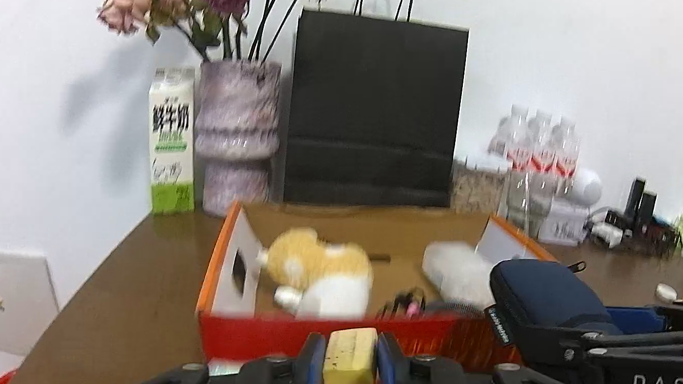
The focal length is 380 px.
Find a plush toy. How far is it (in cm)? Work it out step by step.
Location: (322, 280)
Opposite edges: (266, 271), (372, 275)
Size in pixels = sqrt((372 - 266)^2 + (275 - 271)^2) = 106 px
Actual size ≈ 10.1 cm
Distance from the camera = focal length * actual size / size in pixels = 380 * 10.1 / 106 = 36.2 cm
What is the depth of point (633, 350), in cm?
12.2
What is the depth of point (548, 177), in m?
0.674
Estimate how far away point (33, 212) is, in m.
0.648
